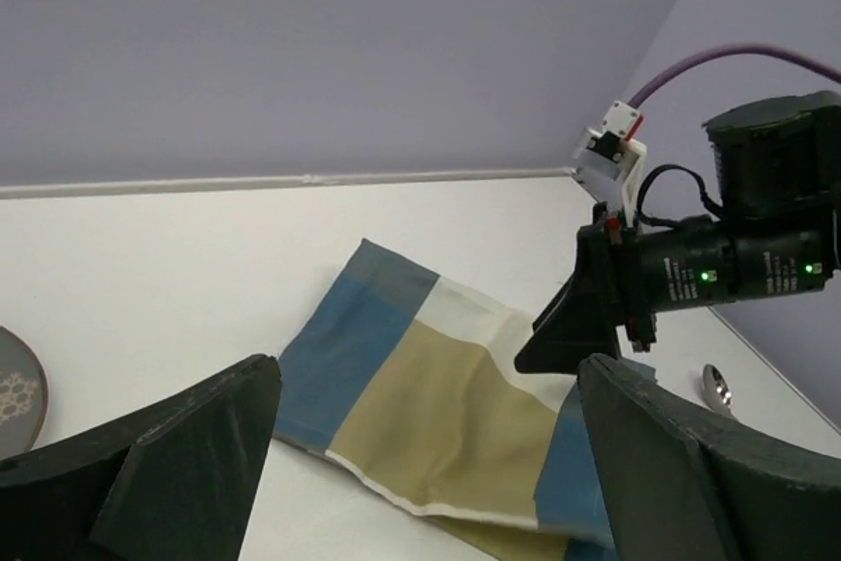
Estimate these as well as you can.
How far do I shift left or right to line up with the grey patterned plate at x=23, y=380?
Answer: 320 mm to the left
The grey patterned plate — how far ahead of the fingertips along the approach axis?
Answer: 132 mm
